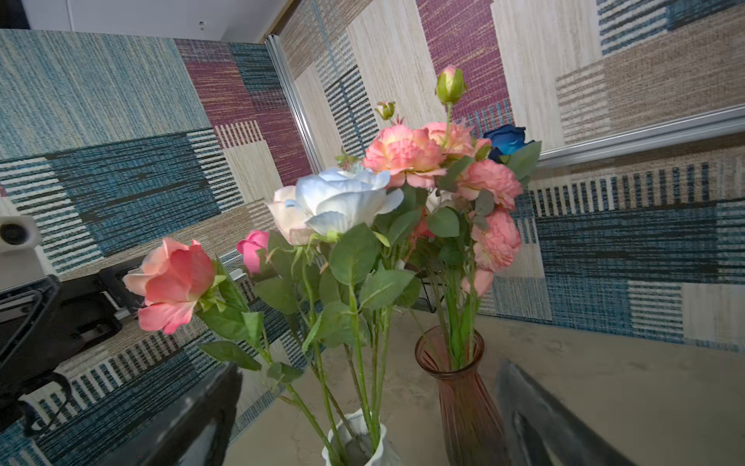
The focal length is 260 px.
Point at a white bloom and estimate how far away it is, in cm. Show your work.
Pixel: (335, 199)
Opposite edges: (327, 170), (345, 231)
Size in pixels = √((345 − 327)² + (231 − 170)²) = 64 px
Physical size ≈ 4.4 cm
Depth = focal length × physical size ÷ size in pixels = 260 × 4.4 ÷ 64 = 17.9 cm
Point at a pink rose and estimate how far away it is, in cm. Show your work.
Pixel: (172, 261)
Opposite edges: (145, 259), (193, 309)
Size in pixels = √((193 − 145)² + (309 − 259)²) = 69 px
Physical size ≈ 5.4 cm
Depth = focal length × physical size ÷ size in pixels = 260 × 5.4 ÷ 69 = 20.3 cm
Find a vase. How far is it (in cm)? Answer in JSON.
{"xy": [472, 419], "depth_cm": 36.9}
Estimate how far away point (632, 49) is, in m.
0.402
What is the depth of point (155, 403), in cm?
61.3
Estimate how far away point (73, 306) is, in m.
0.269
